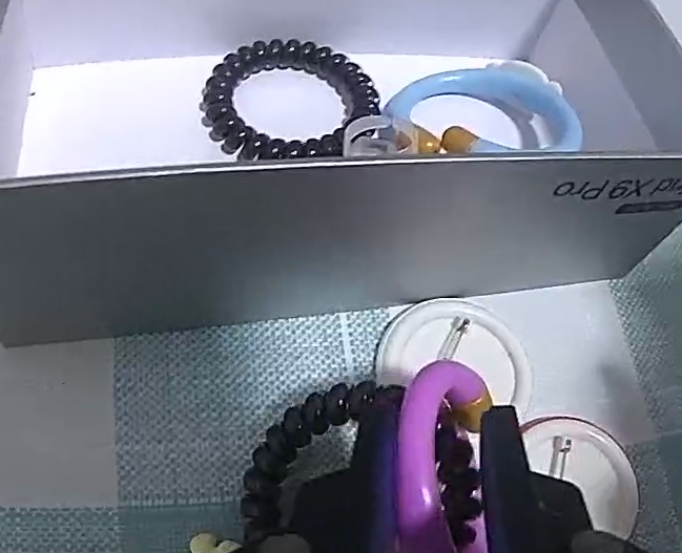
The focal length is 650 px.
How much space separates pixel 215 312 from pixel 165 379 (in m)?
0.020

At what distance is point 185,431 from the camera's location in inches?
5.71

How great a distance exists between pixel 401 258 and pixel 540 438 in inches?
2.33

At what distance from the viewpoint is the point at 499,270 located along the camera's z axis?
0.163m

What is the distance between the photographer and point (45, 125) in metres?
0.175

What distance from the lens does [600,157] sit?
0.123 meters

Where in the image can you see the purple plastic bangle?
[429, 474]

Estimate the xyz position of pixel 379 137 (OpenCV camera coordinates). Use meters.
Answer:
(0.010, -0.039, 0.179)

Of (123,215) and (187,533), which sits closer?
(123,215)

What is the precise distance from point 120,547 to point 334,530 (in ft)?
0.230

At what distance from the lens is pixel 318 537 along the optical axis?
0.085 m

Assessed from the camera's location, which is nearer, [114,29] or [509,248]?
[509,248]

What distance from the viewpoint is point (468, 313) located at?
0.169 m

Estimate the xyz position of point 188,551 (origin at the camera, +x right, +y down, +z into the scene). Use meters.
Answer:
(-0.035, 0.060, 0.132)

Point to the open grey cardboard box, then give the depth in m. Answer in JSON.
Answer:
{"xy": [277, 247], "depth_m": 0.130}

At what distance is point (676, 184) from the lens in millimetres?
140

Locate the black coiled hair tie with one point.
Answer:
(290, 446)

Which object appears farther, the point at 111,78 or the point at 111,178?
the point at 111,78

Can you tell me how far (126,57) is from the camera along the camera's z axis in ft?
0.623

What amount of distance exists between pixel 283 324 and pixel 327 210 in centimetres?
4.9
